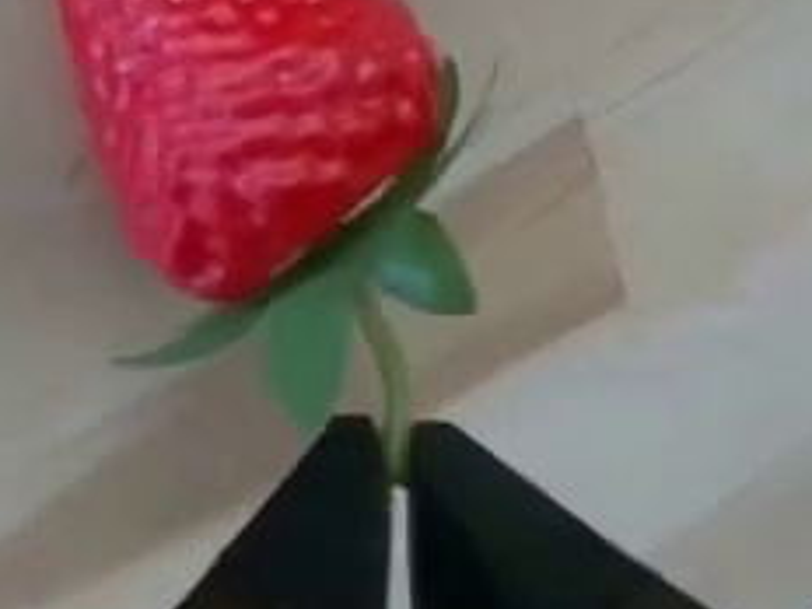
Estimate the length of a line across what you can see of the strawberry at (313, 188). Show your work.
True size ~ 2.9 cm
Edges: (128, 228), (450, 160)
Apparent size = sqrt((450 - 128)**2 + (228 - 160)**2) = 329 px
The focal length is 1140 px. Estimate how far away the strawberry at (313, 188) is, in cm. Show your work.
Distance = focal length * true size / apparent size = 1140 * 2.9 / 329 = 10.0 cm
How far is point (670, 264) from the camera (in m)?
0.16
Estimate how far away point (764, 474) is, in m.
0.19
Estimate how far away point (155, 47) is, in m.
0.10
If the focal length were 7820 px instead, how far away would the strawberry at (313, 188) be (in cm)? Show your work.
Distance = focal length * true size / apparent size = 7820 * 2.9 / 329 = 68.9 cm
